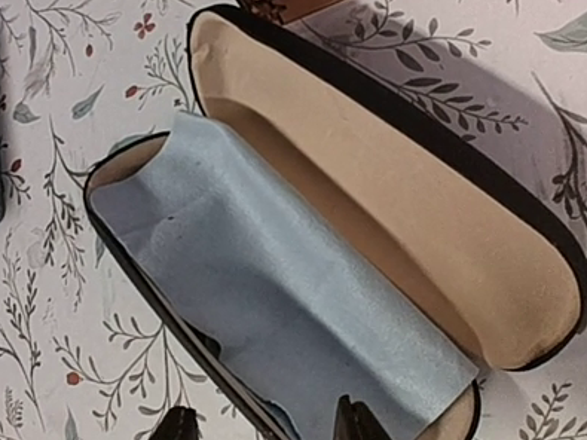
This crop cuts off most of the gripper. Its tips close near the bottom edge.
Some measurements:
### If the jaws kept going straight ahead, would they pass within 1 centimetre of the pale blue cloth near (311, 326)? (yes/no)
no

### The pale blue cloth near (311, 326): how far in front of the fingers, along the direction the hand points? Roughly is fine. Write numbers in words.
six centimetres

